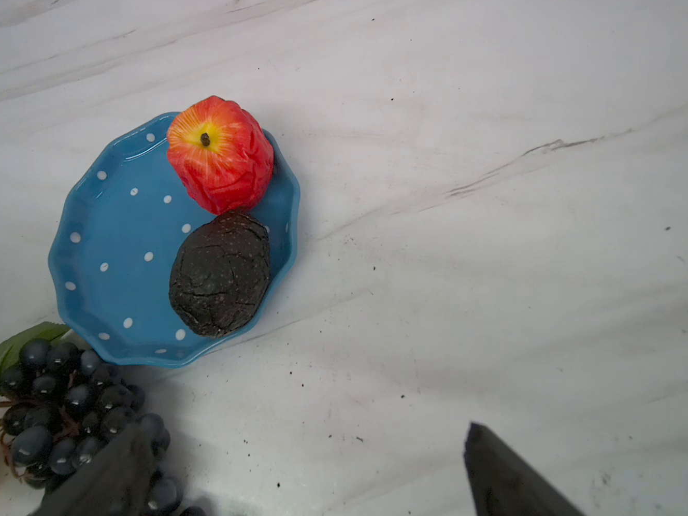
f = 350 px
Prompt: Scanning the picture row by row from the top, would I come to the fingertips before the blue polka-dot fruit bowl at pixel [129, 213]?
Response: No.

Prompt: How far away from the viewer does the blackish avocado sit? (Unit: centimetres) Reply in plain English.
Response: The camera sees the blackish avocado at a depth of 19.7 cm.

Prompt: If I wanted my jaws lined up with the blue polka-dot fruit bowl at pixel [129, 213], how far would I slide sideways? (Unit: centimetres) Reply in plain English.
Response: Measured sideways from the fingers, the position of the blue polka-dot fruit bowl is 14.8 cm left.

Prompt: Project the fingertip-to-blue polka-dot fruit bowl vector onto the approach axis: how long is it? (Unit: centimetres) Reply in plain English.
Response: The forward distance from the fingertips along the approach axis to the blue polka-dot fruit bowl is 20.7 cm.

